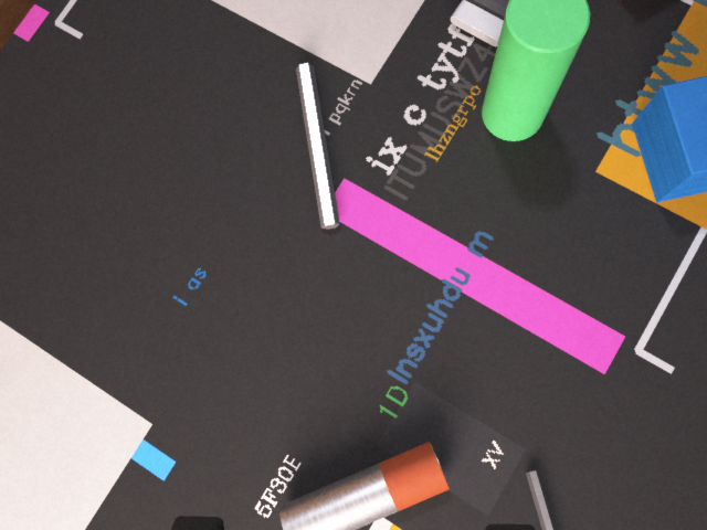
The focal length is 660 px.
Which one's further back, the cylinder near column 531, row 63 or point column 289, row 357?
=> Point column 289, row 357
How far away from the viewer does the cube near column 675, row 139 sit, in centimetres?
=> 27.4 cm
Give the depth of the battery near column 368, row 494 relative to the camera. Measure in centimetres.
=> 27.1 cm
